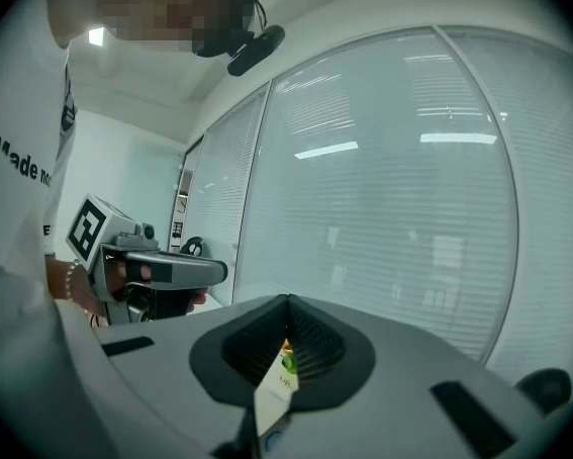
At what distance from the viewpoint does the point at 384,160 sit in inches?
16.21

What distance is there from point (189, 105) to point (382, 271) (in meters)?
3.339

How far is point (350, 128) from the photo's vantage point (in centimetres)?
48.6

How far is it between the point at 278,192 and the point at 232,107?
107.9cm

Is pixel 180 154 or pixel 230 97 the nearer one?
pixel 230 97

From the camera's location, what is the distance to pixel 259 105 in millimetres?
867

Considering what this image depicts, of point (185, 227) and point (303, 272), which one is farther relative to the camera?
point (185, 227)

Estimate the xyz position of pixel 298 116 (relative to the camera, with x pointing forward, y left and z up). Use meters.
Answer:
(0.644, -0.060, 0.550)

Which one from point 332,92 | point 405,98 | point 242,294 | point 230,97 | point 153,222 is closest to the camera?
point 405,98

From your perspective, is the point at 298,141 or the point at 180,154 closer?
the point at 298,141

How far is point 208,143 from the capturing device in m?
1.325

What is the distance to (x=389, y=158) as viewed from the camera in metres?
0.401

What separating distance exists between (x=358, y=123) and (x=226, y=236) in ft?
2.812

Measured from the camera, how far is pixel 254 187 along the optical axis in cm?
77.9

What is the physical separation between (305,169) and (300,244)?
0.995 ft

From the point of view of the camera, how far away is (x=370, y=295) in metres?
0.417

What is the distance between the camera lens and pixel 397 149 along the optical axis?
0.385m

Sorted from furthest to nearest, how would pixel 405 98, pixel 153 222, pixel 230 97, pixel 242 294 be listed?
1. pixel 153 222
2. pixel 230 97
3. pixel 242 294
4. pixel 405 98

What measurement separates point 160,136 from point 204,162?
1399mm

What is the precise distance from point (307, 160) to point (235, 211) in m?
0.487

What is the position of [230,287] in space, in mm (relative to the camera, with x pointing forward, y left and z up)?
(797, 306, -323)

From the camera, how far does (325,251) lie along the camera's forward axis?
520mm

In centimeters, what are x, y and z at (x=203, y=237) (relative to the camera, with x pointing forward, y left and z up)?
(108.8, 63.1, -6.2)
